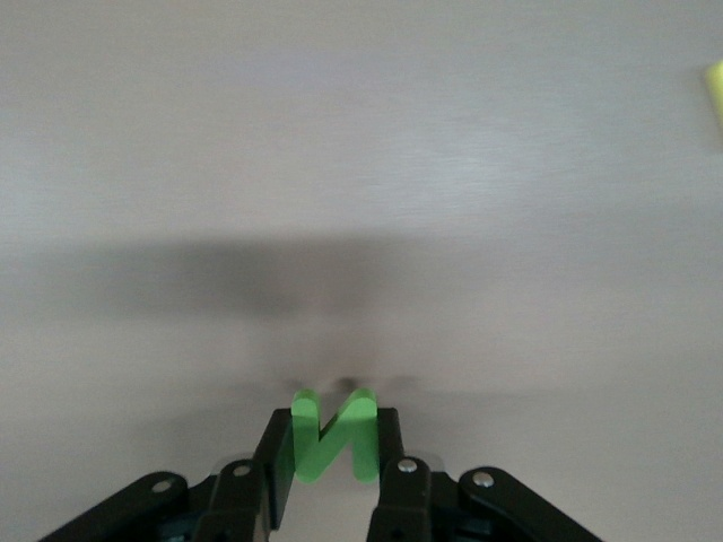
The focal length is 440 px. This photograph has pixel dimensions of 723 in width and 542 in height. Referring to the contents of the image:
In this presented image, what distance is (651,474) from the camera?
0.577 ft

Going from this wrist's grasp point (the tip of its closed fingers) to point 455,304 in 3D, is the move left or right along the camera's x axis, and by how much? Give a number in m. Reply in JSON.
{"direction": "right", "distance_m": 0.046}

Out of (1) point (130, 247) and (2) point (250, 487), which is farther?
(1) point (130, 247)

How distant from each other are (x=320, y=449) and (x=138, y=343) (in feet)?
0.273

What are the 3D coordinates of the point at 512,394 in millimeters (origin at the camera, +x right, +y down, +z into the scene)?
(59, 48, 172)

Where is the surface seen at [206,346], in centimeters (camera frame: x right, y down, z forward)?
(-6.1, 2.8, 16.9)

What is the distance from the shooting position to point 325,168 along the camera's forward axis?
0.529 ft

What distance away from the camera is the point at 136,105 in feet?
0.521

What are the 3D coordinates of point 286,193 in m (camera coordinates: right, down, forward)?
(-0.029, -0.029, 0.162)

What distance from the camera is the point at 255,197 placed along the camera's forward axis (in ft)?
0.533

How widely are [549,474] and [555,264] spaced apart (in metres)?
0.086

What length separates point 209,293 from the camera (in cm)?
16.7

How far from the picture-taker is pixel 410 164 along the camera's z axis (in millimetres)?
161

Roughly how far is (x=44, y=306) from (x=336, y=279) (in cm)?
11.3

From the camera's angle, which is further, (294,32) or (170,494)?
(294,32)

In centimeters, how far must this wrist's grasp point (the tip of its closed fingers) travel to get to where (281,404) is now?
2.4

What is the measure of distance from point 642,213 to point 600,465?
10.2 centimetres

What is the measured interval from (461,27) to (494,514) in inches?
6.07

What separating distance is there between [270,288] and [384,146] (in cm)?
6.8

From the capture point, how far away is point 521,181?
0.162m

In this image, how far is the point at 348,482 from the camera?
17.5 centimetres

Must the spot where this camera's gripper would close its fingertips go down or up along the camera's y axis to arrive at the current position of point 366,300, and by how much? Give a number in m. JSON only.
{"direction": "up", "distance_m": 0.049}

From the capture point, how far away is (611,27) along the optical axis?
0.512 ft

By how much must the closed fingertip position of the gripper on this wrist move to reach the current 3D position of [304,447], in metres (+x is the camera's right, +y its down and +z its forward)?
(-0.009, -0.001, -0.018)
